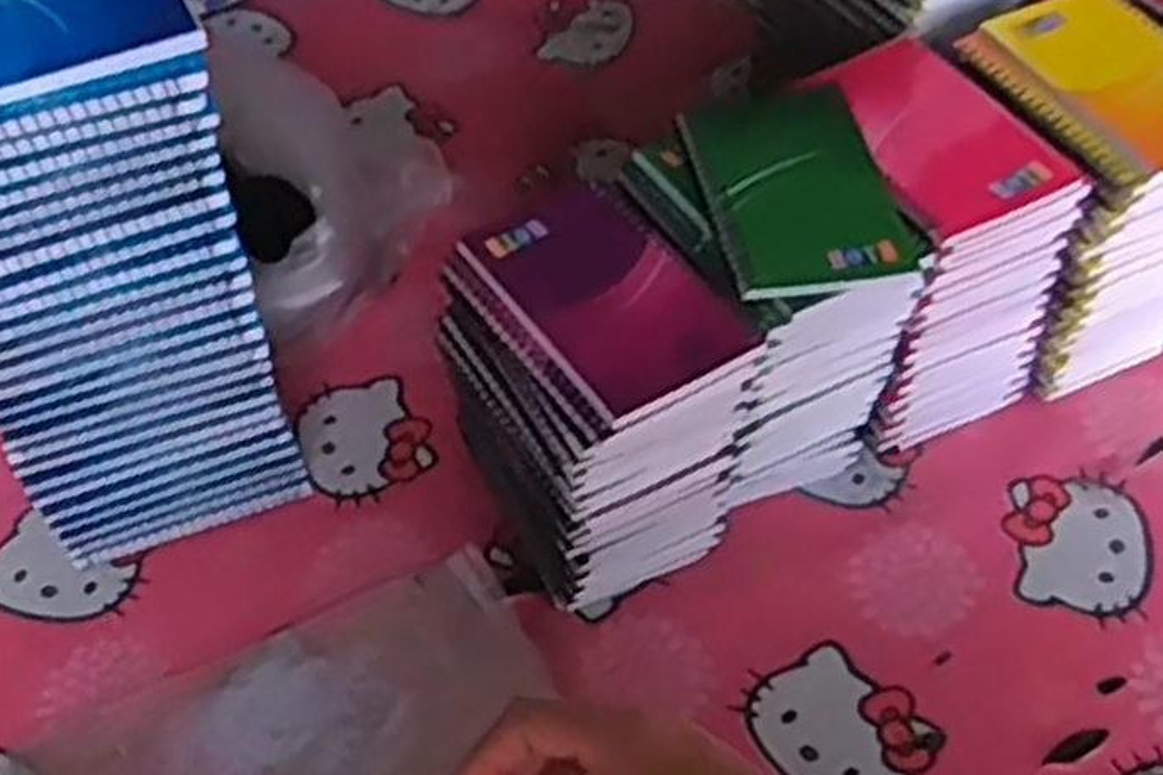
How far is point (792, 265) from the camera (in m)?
0.634
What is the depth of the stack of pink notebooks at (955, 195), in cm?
71.9
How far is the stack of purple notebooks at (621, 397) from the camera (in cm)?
65.7
